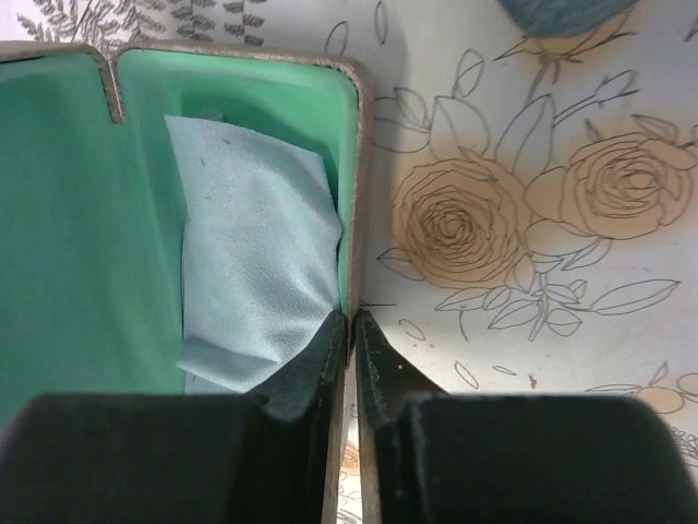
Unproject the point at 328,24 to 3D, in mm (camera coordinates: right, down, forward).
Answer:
(-6, -61, 107)

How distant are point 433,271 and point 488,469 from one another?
0.104 metres

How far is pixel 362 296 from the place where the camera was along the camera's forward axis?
0.150m

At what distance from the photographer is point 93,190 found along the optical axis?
13.0 cm

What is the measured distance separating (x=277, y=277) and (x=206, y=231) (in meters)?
0.030

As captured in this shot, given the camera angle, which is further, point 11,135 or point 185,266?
point 185,266

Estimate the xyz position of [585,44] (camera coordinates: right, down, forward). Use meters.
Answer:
(0.048, -0.046, 0.088)

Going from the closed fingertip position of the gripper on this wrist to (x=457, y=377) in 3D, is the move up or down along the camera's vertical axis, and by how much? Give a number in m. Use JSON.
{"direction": "down", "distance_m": 0.020}

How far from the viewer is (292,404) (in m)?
0.070

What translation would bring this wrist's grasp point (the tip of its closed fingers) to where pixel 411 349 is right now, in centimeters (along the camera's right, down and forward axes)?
(2.3, 1.0, 0.4)

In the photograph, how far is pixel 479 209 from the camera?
11.6cm

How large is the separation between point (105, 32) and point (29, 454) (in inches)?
5.90

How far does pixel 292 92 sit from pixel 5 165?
7.5cm

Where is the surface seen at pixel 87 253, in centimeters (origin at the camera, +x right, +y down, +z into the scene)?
(-8.3, -0.4, 13.2)

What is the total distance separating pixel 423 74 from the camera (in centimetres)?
10.4

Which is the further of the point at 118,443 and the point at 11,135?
the point at 11,135

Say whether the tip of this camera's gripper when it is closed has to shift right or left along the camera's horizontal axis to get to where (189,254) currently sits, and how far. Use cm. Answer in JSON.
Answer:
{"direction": "left", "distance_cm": 6.0}

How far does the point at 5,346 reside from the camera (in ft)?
0.378

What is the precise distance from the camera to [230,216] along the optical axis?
144mm

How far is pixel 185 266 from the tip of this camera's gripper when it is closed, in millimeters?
68

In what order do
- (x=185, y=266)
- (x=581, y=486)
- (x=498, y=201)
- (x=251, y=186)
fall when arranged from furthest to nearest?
(x=185, y=266) → (x=251, y=186) → (x=498, y=201) → (x=581, y=486)

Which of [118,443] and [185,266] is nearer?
[118,443]

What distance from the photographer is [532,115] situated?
3.87 inches

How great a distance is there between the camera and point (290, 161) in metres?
0.129

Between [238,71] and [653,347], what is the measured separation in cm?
13.9

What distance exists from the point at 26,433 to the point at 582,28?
109 millimetres

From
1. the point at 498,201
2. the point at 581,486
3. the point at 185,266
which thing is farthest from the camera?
the point at 185,266
